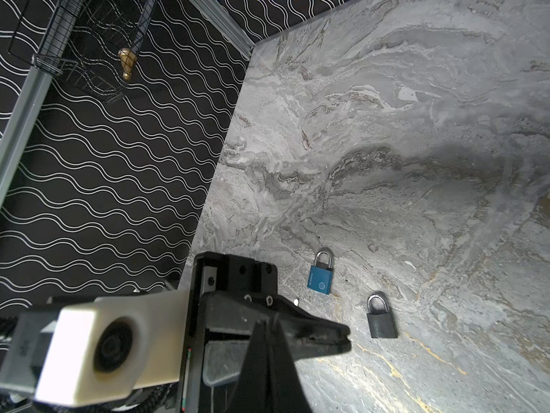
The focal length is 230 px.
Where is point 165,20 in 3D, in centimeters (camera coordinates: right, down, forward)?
(-28.2, -44.7, 57.1)

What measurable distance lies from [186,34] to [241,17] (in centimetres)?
16.8

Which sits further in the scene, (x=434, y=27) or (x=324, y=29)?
(x=324, y=29)

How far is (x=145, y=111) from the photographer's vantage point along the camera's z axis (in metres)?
0.566

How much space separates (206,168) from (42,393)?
67.2cm

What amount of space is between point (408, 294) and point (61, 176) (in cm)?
66.2

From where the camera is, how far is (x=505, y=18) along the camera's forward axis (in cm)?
31.2

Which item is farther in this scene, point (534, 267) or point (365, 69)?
point (365, 69)

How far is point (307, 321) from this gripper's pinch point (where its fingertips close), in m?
0.034

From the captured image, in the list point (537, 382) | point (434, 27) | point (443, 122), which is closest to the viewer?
point (537, 382)

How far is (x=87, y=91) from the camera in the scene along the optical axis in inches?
18.72

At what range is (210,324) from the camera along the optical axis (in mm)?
140

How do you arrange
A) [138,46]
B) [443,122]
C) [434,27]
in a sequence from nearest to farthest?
[443,122], [434,27], [138,46]

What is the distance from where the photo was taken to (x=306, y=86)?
20.28 inches

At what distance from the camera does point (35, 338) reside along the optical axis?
0.284ft

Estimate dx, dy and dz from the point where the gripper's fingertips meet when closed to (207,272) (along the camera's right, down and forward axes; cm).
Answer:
(-4.6, -0.3, 7.4)

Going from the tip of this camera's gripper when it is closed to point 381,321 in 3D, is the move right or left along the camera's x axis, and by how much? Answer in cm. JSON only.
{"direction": "right", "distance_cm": 14.1}

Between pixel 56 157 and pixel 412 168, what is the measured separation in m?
0.660

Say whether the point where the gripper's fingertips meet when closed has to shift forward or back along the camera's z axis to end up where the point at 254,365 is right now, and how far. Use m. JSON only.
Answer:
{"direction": "back", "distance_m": 0.026}

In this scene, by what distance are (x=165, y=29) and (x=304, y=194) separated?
54.2 cm

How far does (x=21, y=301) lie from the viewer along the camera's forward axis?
450 millimetres

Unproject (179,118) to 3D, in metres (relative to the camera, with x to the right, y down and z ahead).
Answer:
(-0.268, -0.231, 0.632)

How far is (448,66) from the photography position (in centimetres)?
34.2

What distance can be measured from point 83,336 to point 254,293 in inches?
4.04

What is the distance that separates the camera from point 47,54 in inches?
15.94

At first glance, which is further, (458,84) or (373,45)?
(373,45)

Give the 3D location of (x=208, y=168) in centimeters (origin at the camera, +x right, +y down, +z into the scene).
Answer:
(-21.3, -11.2, 71.8)
